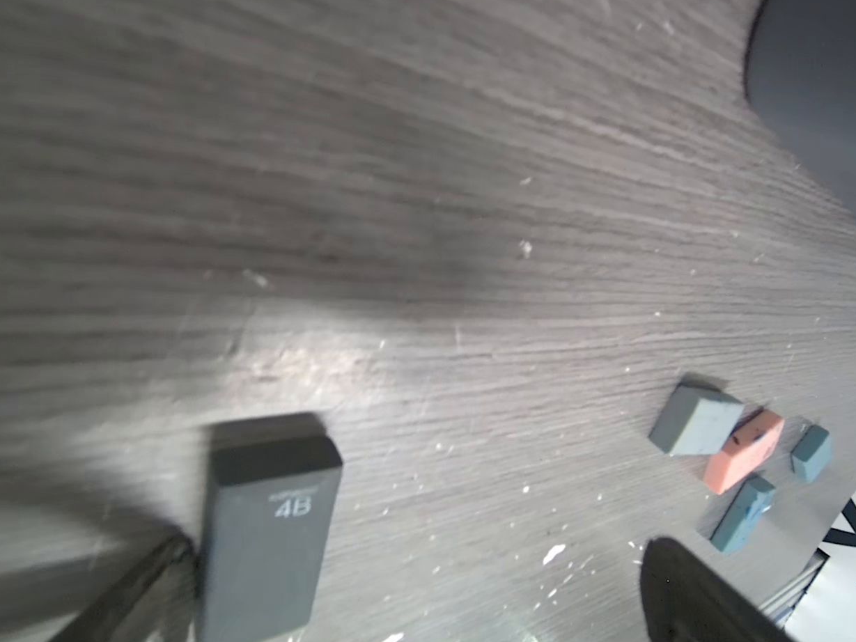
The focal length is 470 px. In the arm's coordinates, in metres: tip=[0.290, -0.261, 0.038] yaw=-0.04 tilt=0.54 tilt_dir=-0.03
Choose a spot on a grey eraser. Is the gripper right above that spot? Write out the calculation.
Grey eraser: at (274, 484)
Going straight down, the gripper lands at: (359, 486)
Offset right in the picture ≈ -0.021 m
Offset up in the picture ≈ 0.020 m
Picture right, in the arm's axes = (cos(yaw), sin(yaw)) = (cos(-0.04), sin(-0.04)) = (0.999, -0.040)
Picture up, in the arm's axes = (-sin(yaw), cos(yaw)) = (0.040, 0.999)
Move = offset right × picture right + offset up × picture up = -0.021 × (0.999, -0.040) + 0.020 × (0.040, 0.999) = (-0.020, 0.021) m
New position = tip + move = (0.290, -0.261) + (-0.020, 0.021) = (0.270, -0.240) m
Length of the move = √((-0.020)² + 0.021²) = 0.029 m
Lined up (within 0.02 m)? 0.029 ≥ 0.02, so no
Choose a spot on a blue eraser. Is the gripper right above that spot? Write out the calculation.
Blue eraser: at (752, 501)
Going straight down, the gripper lands at: (359, 486)
Offset right in the picture ≈ 0.241 m
Offset up in the picture ≈ -0.132 m
Picture right, in the arm's axes = (cos(yaw), sin(yaw)) = (cos(-0.04), sin(-0.04)) = (0.999, -0.040)
Picture up, in the arm's axes = (-sin(yaw), cos(yaw)) = (0.040, 0.999)
Move = offset right × picture right + offset up × picture up = 0.241 × (0.999, -0.040) + (-0.132) × (0.040, 0.999) = (0.235, -0.142) m
New position = tip + move = (0.290, -0.261) + (0.235, -0.142) = (0.525, -0.403) m
Length of the move = √(0.235² + (-0.142)²) = 0.275 m
Lined up (within 0.02 m)? 0.275 ≥ 0.02, so no
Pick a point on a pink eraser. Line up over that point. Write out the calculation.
Pink eraser: at (752, 440)
Going straight down, the gripper lands at: (359, 486)
Offset right in the picture ≈ 0.202 m
Offset up in the picture ≈ -0.069 m (as if seen from straight overhead; perspective puts the point's pixel above the landing spot)
Picture right, in the arm's axes = (cos(yaw), sin(yaw)) = (cos(-0.04), sin(-0.04)) = (0.999, -0.040)
Picture up, in the arm's axes = (-sin(yaw), cos(yaw)) = (0.040, 0.999)
Move = offset right × picture right + offset up × picture up = 0.202 × (0.999, -0.040) + (-0.069) × (0.040, 0.999) = (0.199, -0.077) m
New position = tip + move = (0.290, -0.261) + (0.199, -0.077) = (0.489, -0.338) m
Length of the move = √(0.199² + (-0.077)²) = 0.213 m
Already lined up (within 0.02 m)? 0.213 ≥ 0.02, so no
